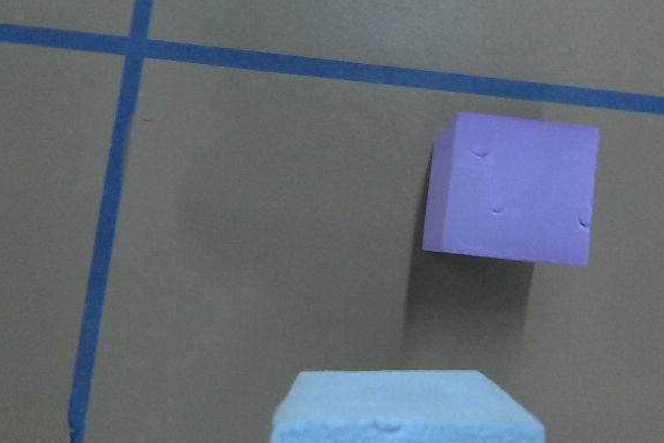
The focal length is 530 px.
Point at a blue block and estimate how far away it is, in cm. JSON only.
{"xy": [425, 428], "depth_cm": 11.8}
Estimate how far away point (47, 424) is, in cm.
26.9
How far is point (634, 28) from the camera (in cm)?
28.7
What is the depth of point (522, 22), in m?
0.287
